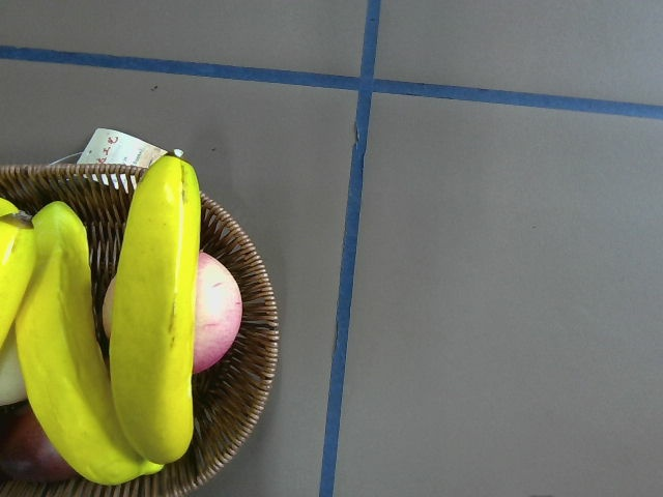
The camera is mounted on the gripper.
From the camera, the spot at pixel (177, 58) is more distant than the pink apple near (215, 310) by 7.7 cm.
The segment joining the spot at pixel (602, 171) and the pink apple near (215, 310) has a length of 29.7 cm.
The distance between the lens and the spot at pixel (40, 99) is 36.2 cm.
Measured from the camera, the spot at pixel (434, 101) is 36.1 cm away.
The distance between the camera and the spot at pixel (477, 338) comes out to 35.7 cm.
Looking through the camera, the spot at pixel (70, 127) is about 36.1 cm away.
